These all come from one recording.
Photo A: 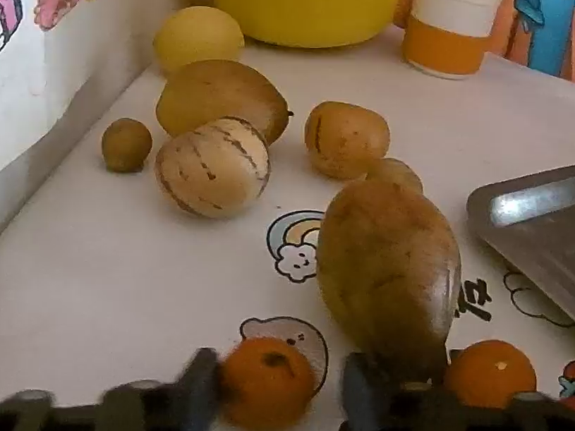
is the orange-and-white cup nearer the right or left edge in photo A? Right.
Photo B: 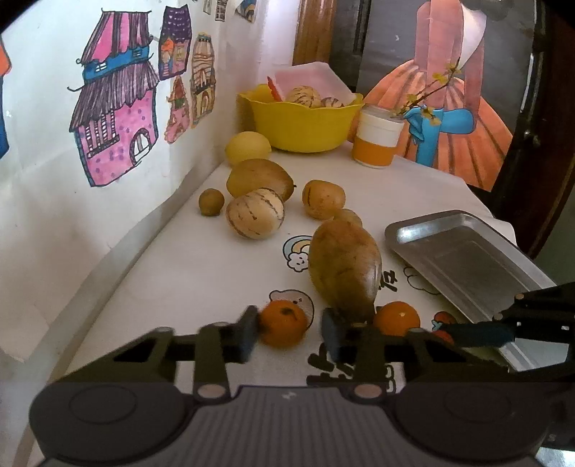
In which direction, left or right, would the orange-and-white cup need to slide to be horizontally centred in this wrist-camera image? Left.
